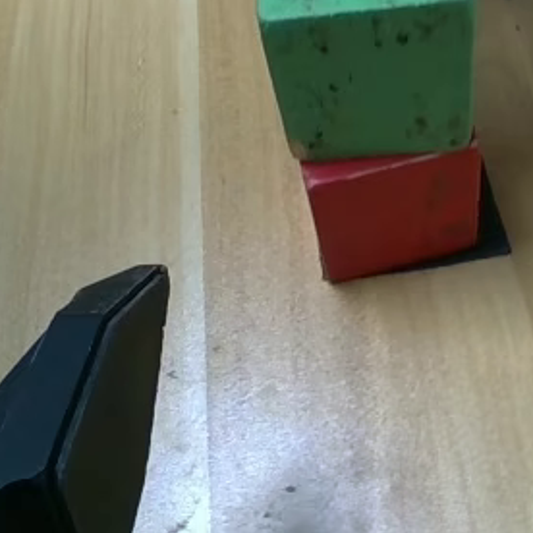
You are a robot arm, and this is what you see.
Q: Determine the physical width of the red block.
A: For the red block, the width is 3.9 centimetres.
